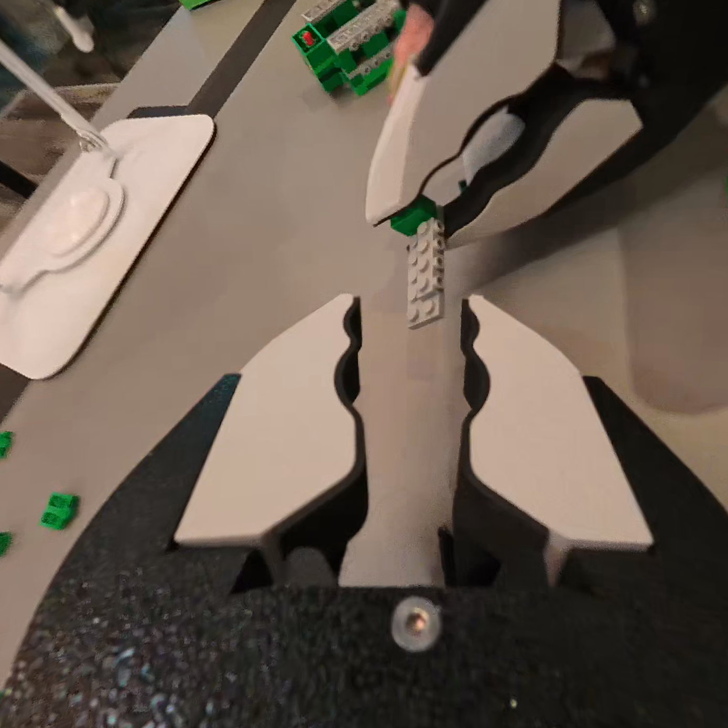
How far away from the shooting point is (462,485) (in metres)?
0.07

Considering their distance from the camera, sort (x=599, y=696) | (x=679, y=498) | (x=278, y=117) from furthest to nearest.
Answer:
(x=278, y=117), (x=679, y=498), (x=599, y=696)

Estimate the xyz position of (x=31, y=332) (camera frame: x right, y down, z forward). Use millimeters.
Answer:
(-227, -24, 322)

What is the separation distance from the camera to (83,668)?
0.184 feet

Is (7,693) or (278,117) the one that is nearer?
(7,693)

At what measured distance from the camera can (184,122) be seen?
34.8 centimetres

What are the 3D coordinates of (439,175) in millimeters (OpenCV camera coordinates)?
(43, -103, 219)

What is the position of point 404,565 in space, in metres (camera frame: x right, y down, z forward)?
(0.016, 0.071, 0.156)

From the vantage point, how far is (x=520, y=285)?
17.1 centimetres

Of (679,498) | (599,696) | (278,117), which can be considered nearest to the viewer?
(599,696)

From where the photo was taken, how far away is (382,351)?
0.626ft

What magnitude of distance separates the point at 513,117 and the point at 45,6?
3.71 m

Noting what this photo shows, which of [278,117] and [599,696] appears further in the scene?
[278,117]

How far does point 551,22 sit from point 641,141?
5.4 centimetres

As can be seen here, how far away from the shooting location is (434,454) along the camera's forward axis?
0.16 meters

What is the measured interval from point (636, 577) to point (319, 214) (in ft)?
0.75

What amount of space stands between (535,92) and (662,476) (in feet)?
0.45

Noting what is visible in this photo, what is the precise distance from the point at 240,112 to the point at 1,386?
10.07 inches

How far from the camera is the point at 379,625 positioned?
0.05 metres

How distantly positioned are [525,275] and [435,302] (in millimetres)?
54

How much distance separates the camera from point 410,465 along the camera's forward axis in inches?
6.58

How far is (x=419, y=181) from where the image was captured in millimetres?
141
